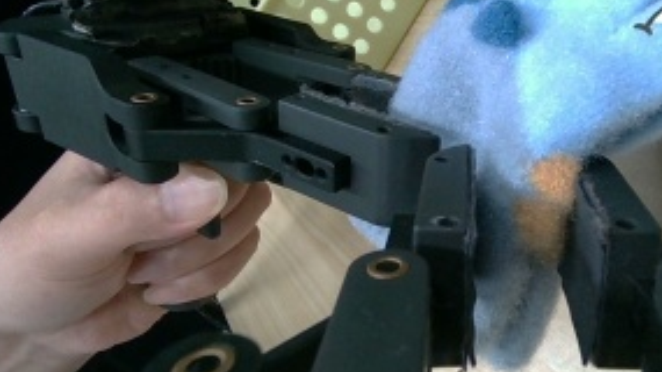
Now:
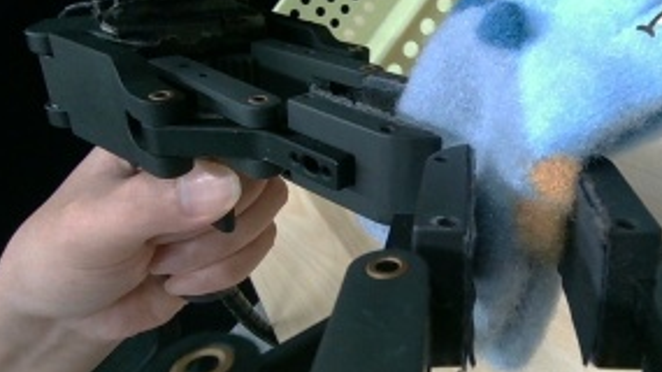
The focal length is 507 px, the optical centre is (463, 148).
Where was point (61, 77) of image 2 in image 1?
moved
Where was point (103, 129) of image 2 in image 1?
moved
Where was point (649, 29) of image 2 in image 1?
moved
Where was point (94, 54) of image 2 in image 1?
moved
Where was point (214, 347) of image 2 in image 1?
on the gripper
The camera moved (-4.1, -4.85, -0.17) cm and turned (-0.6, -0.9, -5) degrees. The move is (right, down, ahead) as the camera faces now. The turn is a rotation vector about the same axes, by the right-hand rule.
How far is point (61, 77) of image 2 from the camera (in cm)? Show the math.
Same point in image 1: it moved, so can't triangulate
Depth ≈ 14.4 cm
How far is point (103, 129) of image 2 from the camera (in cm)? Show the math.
Same point in image 1: it moved, so can't triangulate
Depth ≈ 14.1 cm
